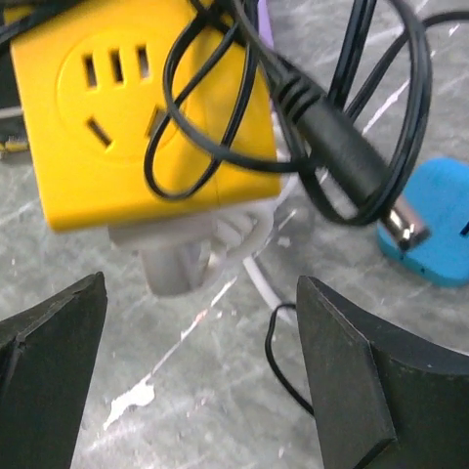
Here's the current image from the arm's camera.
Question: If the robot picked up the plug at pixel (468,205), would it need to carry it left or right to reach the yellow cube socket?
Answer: Left

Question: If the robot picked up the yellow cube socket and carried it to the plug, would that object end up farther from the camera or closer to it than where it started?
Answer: Farther

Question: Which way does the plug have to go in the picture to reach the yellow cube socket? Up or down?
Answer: Up

